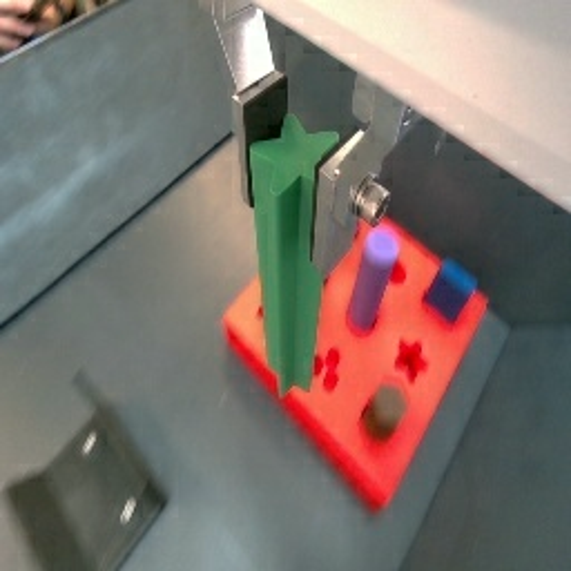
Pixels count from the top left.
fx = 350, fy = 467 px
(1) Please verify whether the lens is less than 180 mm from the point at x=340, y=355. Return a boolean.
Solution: False
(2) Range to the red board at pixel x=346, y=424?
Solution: Looks like 360 mm.
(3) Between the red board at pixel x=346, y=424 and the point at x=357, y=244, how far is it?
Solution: About 183 mm, straight-line.
